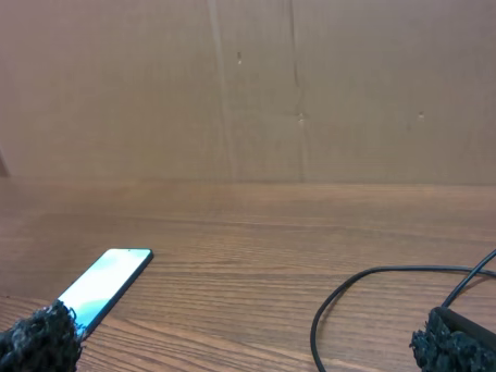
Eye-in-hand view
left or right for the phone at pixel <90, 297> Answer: left
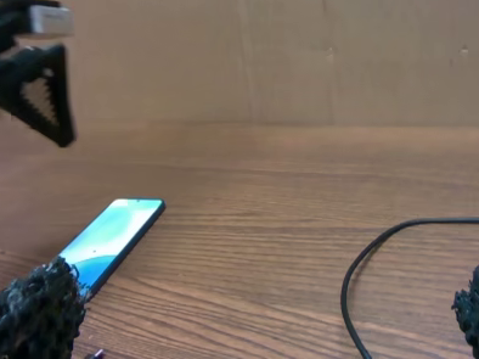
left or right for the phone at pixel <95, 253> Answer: left
